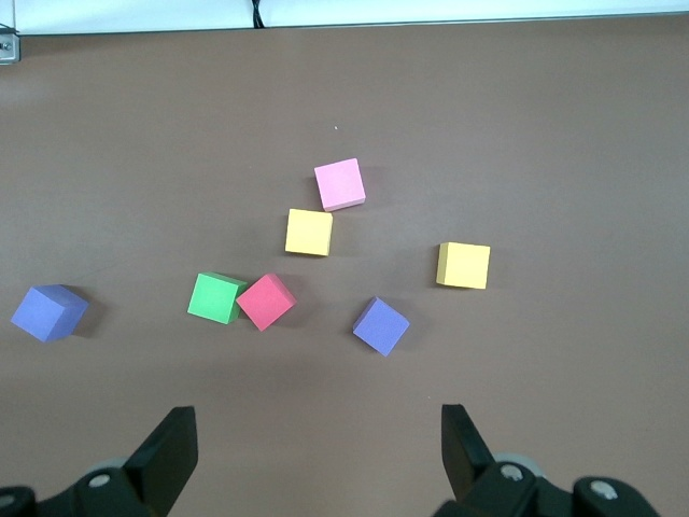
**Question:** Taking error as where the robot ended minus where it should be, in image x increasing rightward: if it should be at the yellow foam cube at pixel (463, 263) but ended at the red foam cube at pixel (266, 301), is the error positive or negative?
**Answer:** negative

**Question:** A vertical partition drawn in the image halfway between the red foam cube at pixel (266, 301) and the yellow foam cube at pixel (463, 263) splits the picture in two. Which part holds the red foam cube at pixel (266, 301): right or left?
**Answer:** left

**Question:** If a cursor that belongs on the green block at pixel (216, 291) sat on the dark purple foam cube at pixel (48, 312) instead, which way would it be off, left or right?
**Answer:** left

